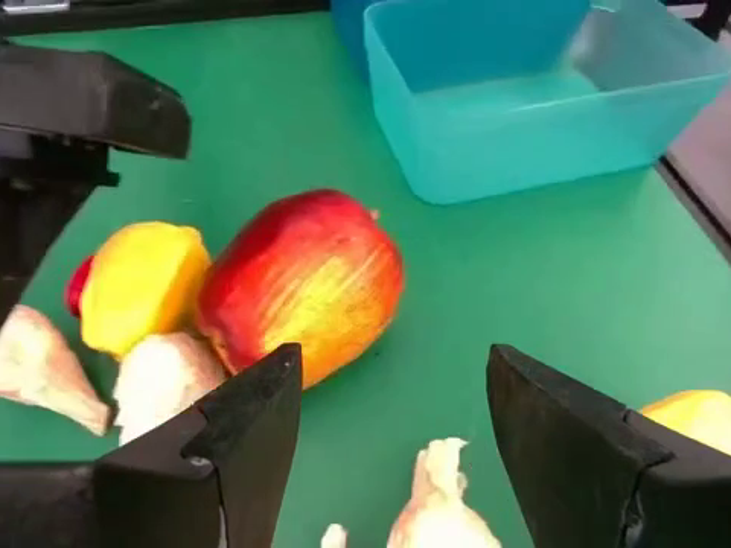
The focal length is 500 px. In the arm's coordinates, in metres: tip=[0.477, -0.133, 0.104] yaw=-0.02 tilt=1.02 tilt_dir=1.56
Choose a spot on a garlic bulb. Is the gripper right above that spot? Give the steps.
Garlic bulb: pixel (439, 498)
Spot straight below the gripper: (384, 496)
Error right in the picture ~ 0.018 m
Error up in the picture ~ -0.007 m
Picture right, in the arm's axes = (cos(yaw), sin(yaw)) = (cos(-0.02), sin(-0.02)) = (1.000, -0.020)
Picture up, in the arm's axes = (-sin(yaw), cos(yaw)) = (0.020, 1.000)
Move = error right * picture right + error up * picture up = 0.018 * (1.000, -0.020) + (-0.007) * (0.020, 1.000) = (0.018, -0.007) m
Goal = tip + move = (0.477, -0.133) + (0.018, -0.007) = (0.495, -0.140) m
Length of the move = sqrt(0.018**2 + (-0.007)**2) = 0.019 m
Lined up (within 0.02 m)? 0.019 < 0.02, so yes
